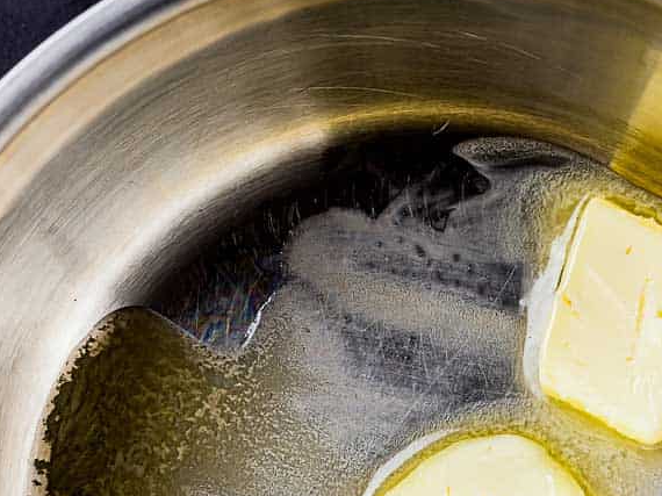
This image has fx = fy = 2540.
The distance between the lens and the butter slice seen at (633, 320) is 38.4 cm.
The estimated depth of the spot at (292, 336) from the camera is 40.5 cm.
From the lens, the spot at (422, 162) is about 40.3 cm away.
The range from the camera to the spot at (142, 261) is 39.8 cm.
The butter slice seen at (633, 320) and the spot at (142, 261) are 7.8 cm apart.
